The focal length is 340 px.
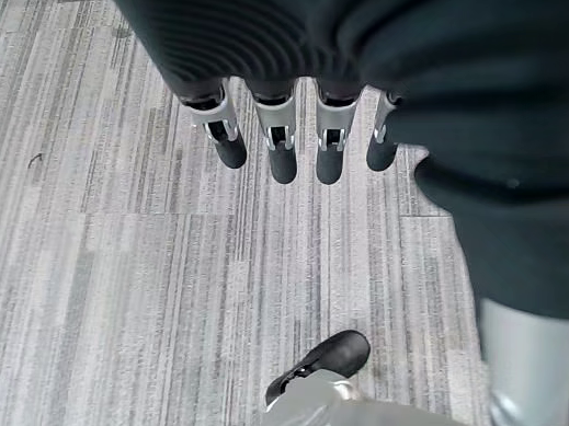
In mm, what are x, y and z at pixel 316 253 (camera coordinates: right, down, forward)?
(55, 69, 577)

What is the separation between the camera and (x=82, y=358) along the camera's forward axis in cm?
57.2

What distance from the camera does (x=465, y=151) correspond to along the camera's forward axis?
6.5 centimetres

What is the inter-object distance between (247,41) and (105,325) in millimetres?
622

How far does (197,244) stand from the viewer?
608 millimetres

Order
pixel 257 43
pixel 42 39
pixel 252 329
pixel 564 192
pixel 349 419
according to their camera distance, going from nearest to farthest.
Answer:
pixel 564 192, pixel 257 43, pixel 349 419, pixel 252 329, pixel 42 39

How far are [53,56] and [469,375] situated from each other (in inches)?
39.20

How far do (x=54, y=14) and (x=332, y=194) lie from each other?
743 millimetres

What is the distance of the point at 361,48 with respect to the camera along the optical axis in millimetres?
67

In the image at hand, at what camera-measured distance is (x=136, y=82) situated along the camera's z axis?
72.6cm

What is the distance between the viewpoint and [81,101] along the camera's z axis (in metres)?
0.73

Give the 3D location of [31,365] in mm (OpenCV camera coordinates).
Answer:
(-405, 246, 578)

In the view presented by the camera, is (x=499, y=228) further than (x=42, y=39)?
No

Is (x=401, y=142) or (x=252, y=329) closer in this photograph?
(x=401, y=142)

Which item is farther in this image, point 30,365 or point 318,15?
point 30,365

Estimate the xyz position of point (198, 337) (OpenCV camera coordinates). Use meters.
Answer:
(-0.137, 0.203, 0.561)

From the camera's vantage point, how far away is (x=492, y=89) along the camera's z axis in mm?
55

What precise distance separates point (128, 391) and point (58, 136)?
49.4 centimetres

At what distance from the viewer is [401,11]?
0.06 meters

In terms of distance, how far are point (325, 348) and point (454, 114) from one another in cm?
51.1

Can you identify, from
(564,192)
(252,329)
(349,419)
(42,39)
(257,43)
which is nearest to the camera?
(564,192)

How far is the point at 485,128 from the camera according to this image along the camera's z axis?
2.30 inches

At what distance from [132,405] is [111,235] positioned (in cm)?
28.1
